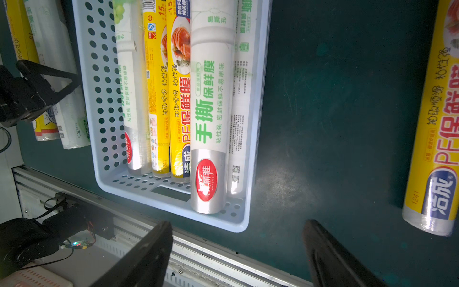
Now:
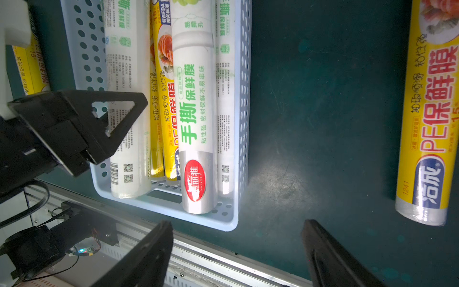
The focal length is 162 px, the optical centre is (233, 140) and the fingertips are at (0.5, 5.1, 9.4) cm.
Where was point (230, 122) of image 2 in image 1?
[244, 122]
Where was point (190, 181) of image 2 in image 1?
[202, 181]
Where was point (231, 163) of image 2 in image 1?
[242, 164]
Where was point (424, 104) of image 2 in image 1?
[442, 117]
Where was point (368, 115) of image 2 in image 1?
[382, 123]
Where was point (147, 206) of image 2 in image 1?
[151, 203]
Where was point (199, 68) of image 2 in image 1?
[219, 65]
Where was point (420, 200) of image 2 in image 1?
[429, 210]
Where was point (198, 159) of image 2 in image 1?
[211, 159]
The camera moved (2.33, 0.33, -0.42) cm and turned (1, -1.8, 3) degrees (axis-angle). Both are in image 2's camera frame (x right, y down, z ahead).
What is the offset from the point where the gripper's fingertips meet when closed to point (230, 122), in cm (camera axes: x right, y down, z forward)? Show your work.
In image 1: (244, 122)
Lens distortion: small
With the camera's turn undone = (244, 122) rotated by (-1, 1.8, -3) degrees = (248, 124)
Shift in x = 248 − 230 = 18 px
Pixels from centre = 248 − 233 = 15 px
Depth = (focal length × move right − pixels from centre × move ahead) ÷ shift = (162 × 2.33 − 15 × (-0.42)) ÷ 18 = (377.46 − (-6.3)) ÷ 18 = 383.76 ÷ 18 = 21.3 cm
Right of the camera ≈ -0.4 cm
Down from the camera ≈ -2.2 cm
Offset = (right, down, depth) − fingertips = (-0.4, -2.2, 21.3) − (0.5, 5.1, 9.4) = (-0.9, -7.3, 11.9) cm
Between the fingers? no
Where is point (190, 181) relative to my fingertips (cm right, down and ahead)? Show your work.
In image 1: (202, 181)
Lens distortion: small
With the camera's turn undone = (202, 181) rotated by (-1, 1.8, -3) degrees = (209, 185)
Shift in x = 209 − 190 = 19 px
Pixels from centre = 209 − 233 = -24 px
Depth = (focal length × move right − pixels from centre × move ahead) ÷ shift = (162 × 2.33 − (-24) × (-0.42)) ÷ 19 = (377.46 − 10.08) ÷ 19 = 367.38 ÷ 19 = 19.3 cm
Right of the camera ≈ -5.1 cm
Down from the camera ≈ 4.6 cm
Offset = (right, down, depth) − fingertips = (-5.1, 4.6, 19.3) − (0.5, 5.1, 9.4) = (-5.6, -0.5, 9.9) cm
Between the fingers? no
